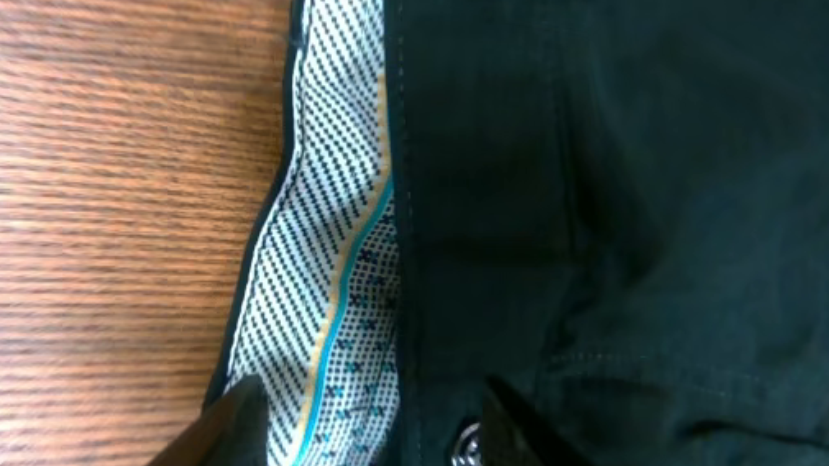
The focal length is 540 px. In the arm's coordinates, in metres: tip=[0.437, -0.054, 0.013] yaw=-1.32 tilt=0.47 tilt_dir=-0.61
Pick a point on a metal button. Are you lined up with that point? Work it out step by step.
Metal button: at (467, 460)
Where the gripper would land: (345, 363)
Offset right in the image ≈ 0.031 m
Offset up in the image ≈ -0.031 m
Image right, in the arm's axes = (cos(yaw), sin(yaw)) = (cos(-1.32), sin(-1.32)) = (0.248, -0.969)
Image up, in the arm's axes = (-sin(yaw), cos(yaw)) = (0.969, 0.248)
Move = offset right × image right + offset up × image up = 0.031 × (0.248, -0.969) + (-0.031) × (0.969, 0.248) = (-0.022, -0.038) m
Target = tip + move = (0.437, -0.054) + (-0.022, -0.038) = (0.415, -0.092) m
Distance to move = √((-0.022)² + (-0.038)²) = 0.044 m
Lined up (within 0.02 m)? 0.044 ≥ 0.02, so no
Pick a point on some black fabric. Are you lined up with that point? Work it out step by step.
Black fabric: at (645, 61)
Where the gripper would land: (345, 363)
Offset right in the image ≈ 0.081 m
Offset up in the image ≈ 0.065 m
Image right, in the arm's axes = (cos(yaw), sin(yaw)) = (cos(-1.32), sin(-1.32)) = (0.248, -0.969)
Image up, in the arm's axes = (-sin(yaw), cos(yaw)) = (0.969, 0.248)
Move = offset right × image right + offset up × image up = 0.081 × (0.248, -0.969) + 0.065 × (0.969, 0.248) = (0.083, -0.062) m
Target = tip + move = (0.437, -0.054) + (0.083, -0.062) = (0.520, -0.116) m
Distance to move = √(0.083² + (-0.062)²) = 0.104 m
Lined up (within 0.02 m)? 0.104 ≥ 0.02, so no
